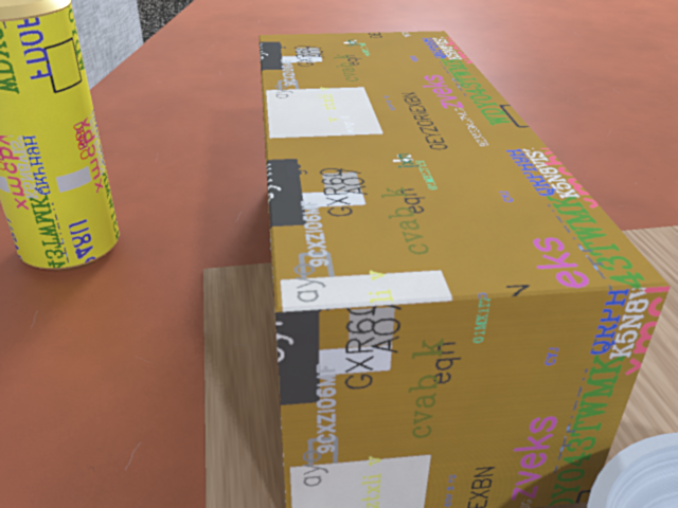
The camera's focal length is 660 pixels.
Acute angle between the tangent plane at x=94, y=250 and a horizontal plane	90 deg
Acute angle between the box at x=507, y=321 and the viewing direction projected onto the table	7 deg
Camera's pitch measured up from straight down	56 deg
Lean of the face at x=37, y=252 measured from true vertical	0 deg
